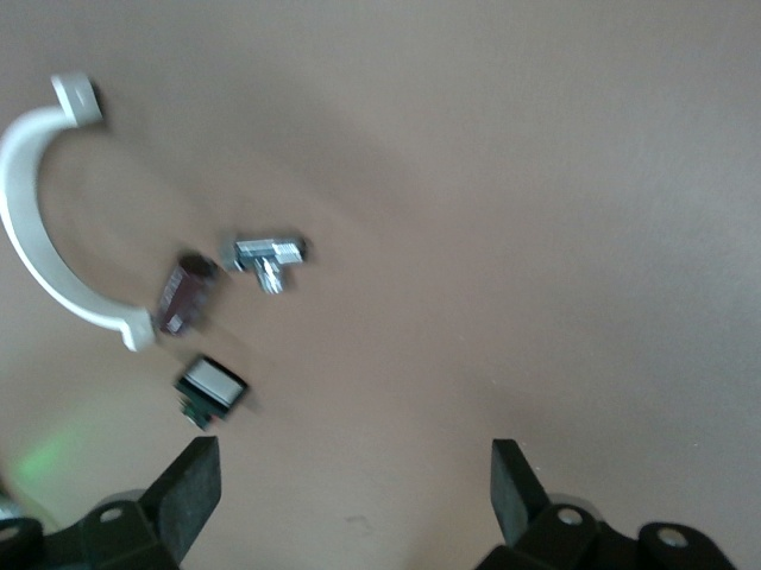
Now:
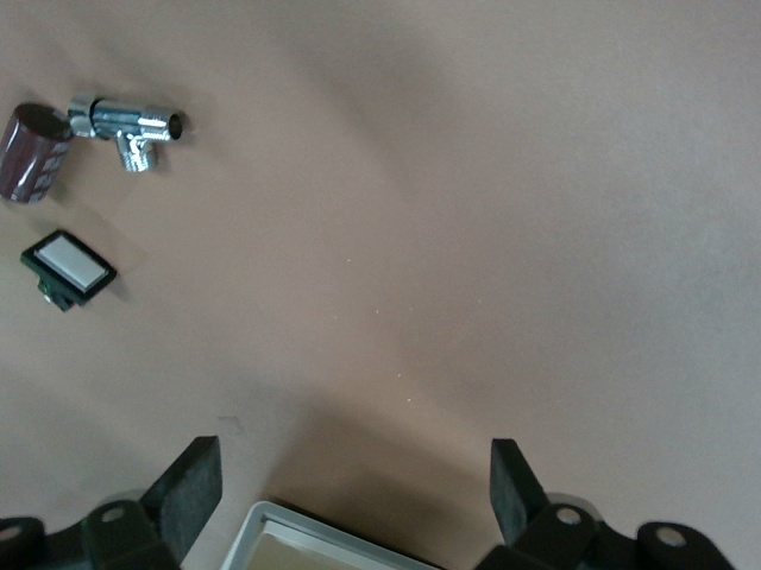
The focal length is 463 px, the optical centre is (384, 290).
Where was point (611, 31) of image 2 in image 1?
[660, 104]
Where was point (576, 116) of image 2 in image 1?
[646, 176]
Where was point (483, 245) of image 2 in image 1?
[584, 302]
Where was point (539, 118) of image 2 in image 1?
[613, 183]
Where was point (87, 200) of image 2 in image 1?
[225, 325]
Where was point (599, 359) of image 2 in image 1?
[727, 394]
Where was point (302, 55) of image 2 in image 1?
[402, 174]
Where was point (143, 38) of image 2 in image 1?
[273, 187]
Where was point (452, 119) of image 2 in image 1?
[536, 199]
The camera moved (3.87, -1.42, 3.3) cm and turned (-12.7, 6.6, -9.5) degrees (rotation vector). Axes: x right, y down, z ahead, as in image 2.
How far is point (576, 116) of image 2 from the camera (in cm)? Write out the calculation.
Match in image 1: (646, 176)
Lens distortion: small
Without the rotation = (646, 176) rotated by (12.7, -6.6, 9.5) degrees = (619, 113)
Shift in x = 619 - 576 = 43 px
Pixels from centre = 619 - 384 = 235 px
Depth = (focal length · move right - pixels from centre · move ahead) / shift = (463 · 3.87 - 235 · 3.3) / 43 = (1791.81 - 775.5) / 43 = 1016.31 / 43 = 23.6 cm
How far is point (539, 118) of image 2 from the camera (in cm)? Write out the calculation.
Match in image 1: (613, 183)
Lens distortion: small
Without the rotation = (613, 183) rotated by (12.7, -6.6, 9.5) degrees = (586, 114)
Shift in x = 586 - 539 = 47 px
Pixels from centre = 586 - 384 = 202 px
Depth = (focal length · move right - pixels from centre · move ahead) / shift = (463 · 3.87 - 202 · 3.3) / 47 = (1791.81 - 666.6) / 47 = 1125.21 / 47 = 23.9 cm
